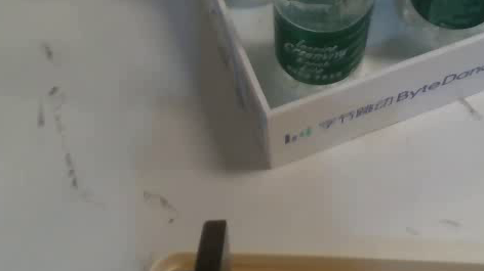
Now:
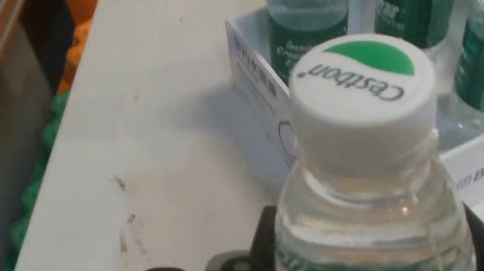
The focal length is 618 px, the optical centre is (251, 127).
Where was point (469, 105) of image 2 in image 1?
[418, 13]
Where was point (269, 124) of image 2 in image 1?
[206, 6]
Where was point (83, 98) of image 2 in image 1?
out of view
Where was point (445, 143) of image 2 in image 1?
[390, 48]
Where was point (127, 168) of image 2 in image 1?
[57, 34]
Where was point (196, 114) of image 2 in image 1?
out of view
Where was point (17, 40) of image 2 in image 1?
out of view
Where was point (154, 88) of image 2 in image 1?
out of view
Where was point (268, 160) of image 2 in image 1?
[202, 44]
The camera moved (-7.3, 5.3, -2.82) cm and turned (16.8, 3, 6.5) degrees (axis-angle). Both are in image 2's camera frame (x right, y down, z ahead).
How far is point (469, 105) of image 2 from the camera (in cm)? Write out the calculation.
Same point in image 1: (418, 13)
Lens distortion: small
With the camera's turn undone = (418, 13) rotated by (-16.8, -3, -6.5) degrees = (378, 180)
Parallax in x = 378 - 469 = -91 px
Pixels from centre = 378 - 251 = 127 px
Depth = (focal length · move right - pixels from centre · move ahead) / parallax = (618 · (-7.3) - 127 · (-2.82)) / (-91) = (-4511.4 - (-358.14)) / (-91) = -4153.26 / (-91) = 45.6 cm
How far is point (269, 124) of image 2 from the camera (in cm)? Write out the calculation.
Same point in image 1: (206, 6)
Lens distortion: small
With the camera's turn undone = (206, 6) rotated by (-16.8, -3, -6.5) degrees = (171, 196)
Parallax in x = 171 - 269 = -98 px
Pixels from centre = 171 - 251 = -80 px
Depth = (focal length · move right - pixels from centre · move ahead) / parallax = (618 · (-7.3) - (-80) · (-2.82)) / (-98) = (-4511.4 - 225.6) / (-98) = -4737 / (-98) = 48.3 cm
